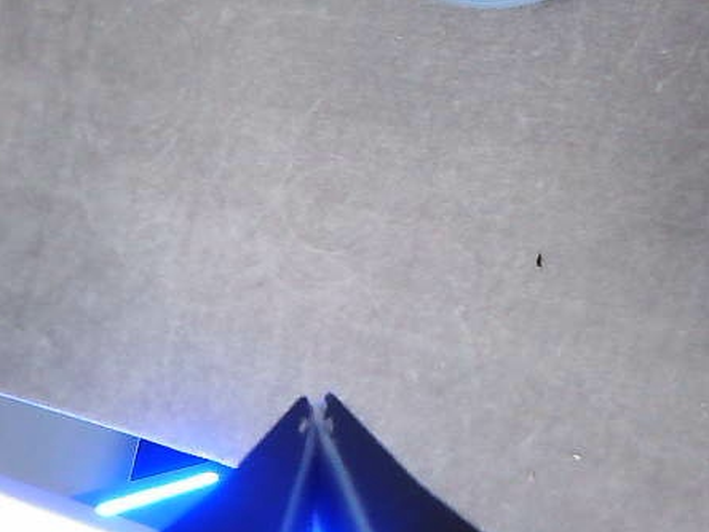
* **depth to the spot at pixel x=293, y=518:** 9.5 centimetres
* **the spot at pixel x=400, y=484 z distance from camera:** 9.7 centimetres
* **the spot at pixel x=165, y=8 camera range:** 37.2 centimetres
